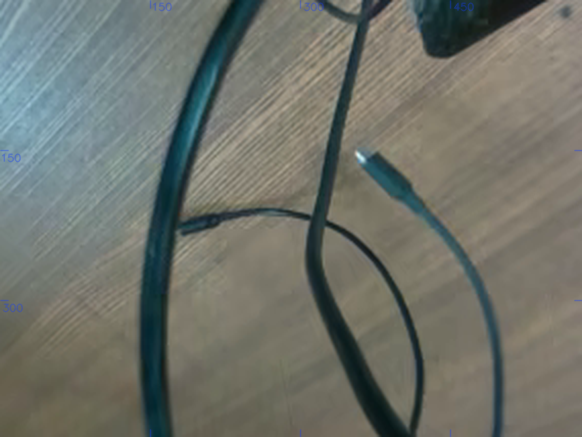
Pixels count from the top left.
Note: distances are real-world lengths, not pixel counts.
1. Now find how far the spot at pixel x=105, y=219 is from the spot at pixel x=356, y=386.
Approx. 19.0 centimetres.
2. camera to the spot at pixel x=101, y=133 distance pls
Approx. 35.5 centimetres.
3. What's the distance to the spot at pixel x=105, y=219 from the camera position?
Approx. 38.3 centimetres.
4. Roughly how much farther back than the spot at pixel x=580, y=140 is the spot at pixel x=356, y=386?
Approx. 7.7 centimetres.
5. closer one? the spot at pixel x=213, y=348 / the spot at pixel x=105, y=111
The spot at pixel x=105, y=111.
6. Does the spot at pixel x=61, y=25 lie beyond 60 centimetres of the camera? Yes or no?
No.
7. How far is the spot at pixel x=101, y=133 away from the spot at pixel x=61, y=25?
Approx. 6.1 centimetres.
